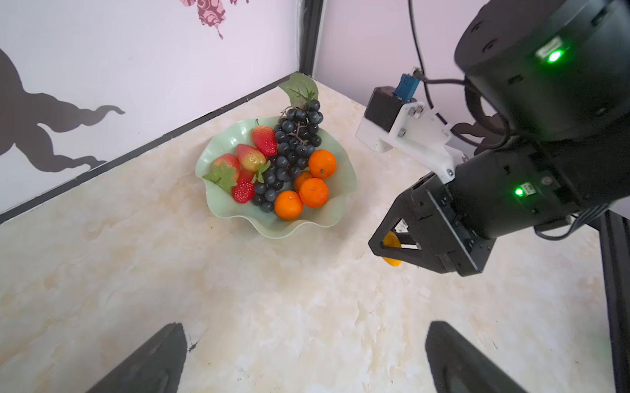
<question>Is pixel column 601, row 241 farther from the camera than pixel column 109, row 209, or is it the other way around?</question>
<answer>pixel column 601, row 241</answer>
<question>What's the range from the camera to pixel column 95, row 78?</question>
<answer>0.363 metres</answer>
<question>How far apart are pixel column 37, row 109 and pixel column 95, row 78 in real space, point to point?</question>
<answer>0.083 metres</answer>
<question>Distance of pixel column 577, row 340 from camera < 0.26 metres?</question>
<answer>no</answer>
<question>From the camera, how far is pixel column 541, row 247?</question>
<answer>0.444 metres</answer>
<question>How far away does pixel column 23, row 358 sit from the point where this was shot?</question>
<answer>0.238 metres</answer>
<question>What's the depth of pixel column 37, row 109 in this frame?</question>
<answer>0.325 metres</answer>
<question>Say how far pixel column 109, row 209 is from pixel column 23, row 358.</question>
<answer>0.171 metres</answer>
